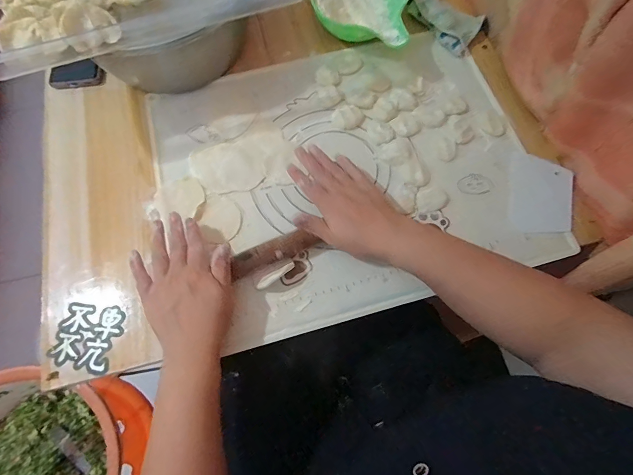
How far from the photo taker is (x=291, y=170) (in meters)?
0.436

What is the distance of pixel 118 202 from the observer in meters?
0.467

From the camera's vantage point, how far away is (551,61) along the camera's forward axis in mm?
433

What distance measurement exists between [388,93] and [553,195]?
0.881 ft

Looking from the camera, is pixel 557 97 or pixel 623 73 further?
pixel 557 97

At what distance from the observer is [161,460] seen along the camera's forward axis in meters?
0.292

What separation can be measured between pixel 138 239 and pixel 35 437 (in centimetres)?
36.4

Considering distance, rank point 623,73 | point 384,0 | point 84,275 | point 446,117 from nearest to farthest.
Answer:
point 623,73 → point 84,275 → point 446,117 → point 384,0

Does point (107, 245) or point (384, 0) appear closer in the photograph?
point (107, 245)

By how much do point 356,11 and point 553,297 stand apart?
508 mm

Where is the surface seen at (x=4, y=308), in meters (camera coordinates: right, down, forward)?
(-0.865, 0.198, 0.970)

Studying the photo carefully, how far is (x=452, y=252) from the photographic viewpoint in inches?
14.49

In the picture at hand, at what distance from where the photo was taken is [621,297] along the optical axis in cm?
59.1

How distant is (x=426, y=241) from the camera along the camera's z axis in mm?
374

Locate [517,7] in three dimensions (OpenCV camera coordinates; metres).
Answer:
(0.280, -0.321, 0.488)

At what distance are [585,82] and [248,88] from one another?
0.437m

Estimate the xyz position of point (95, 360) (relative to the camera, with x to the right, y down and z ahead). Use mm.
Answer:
(-254, 141, 402)

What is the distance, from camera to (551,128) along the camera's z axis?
0.480 m

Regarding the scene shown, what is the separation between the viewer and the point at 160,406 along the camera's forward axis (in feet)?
1.056

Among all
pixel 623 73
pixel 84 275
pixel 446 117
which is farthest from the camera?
pixel 446 117

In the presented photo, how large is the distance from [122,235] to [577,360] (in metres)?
0.518

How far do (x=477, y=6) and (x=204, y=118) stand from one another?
49.2cm

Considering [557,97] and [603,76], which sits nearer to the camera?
[603,76]
